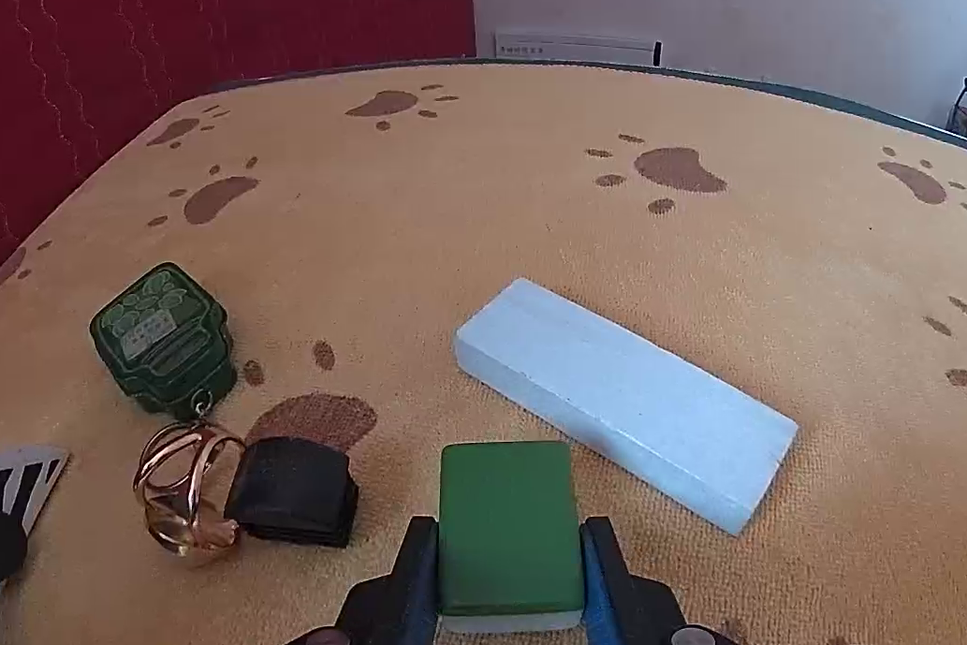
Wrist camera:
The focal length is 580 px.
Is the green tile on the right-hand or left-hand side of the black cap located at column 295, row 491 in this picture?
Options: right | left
right

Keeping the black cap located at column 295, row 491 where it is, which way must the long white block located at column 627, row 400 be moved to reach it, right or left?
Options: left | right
left

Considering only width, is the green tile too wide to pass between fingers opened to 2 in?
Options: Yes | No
No

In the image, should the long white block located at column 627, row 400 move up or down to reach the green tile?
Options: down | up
down

